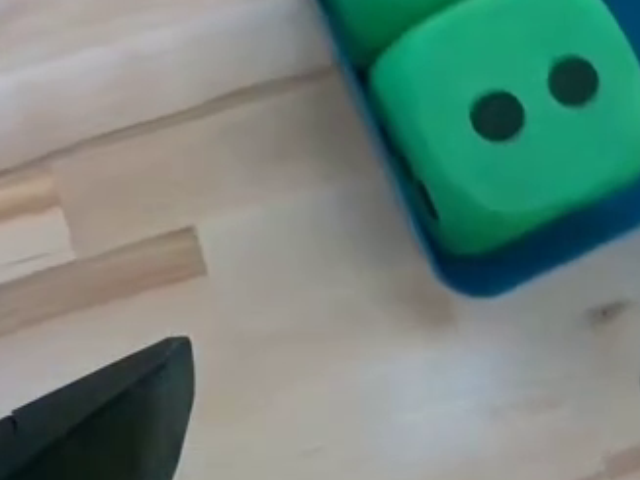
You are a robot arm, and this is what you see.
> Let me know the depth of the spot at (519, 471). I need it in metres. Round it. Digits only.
0.28
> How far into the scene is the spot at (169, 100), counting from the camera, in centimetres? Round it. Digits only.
29
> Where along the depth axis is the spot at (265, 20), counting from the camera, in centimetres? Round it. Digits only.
29
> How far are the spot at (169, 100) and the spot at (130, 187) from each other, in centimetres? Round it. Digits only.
4
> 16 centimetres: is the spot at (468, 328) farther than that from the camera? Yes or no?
Yes.
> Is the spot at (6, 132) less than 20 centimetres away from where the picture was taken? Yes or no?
No.
